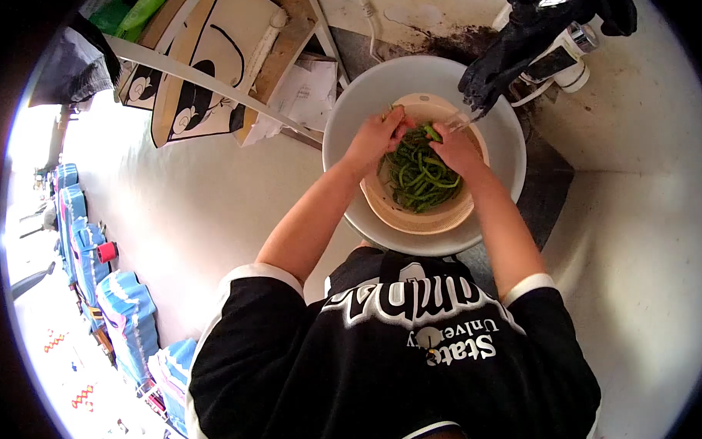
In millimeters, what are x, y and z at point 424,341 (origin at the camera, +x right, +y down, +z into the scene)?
(69, 116, 195)

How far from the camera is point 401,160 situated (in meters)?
0.503

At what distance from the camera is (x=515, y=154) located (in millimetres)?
372

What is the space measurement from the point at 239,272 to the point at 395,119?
0.306m

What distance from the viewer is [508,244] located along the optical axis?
282 mm

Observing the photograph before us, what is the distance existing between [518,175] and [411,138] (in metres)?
0.243

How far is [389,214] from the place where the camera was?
455mm

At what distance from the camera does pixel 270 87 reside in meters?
0.464

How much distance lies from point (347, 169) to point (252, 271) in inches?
7.36

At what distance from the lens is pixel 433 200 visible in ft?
1.642

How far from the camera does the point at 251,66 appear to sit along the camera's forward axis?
44.3 centimetres

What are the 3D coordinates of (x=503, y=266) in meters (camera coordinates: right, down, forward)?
(0.221, 0.067, 0.287)

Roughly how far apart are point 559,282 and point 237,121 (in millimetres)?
892

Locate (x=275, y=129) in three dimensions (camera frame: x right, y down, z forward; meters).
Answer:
(-0.273, -0.320, 0.769)

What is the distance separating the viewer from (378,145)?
321 mm

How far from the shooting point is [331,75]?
673mm
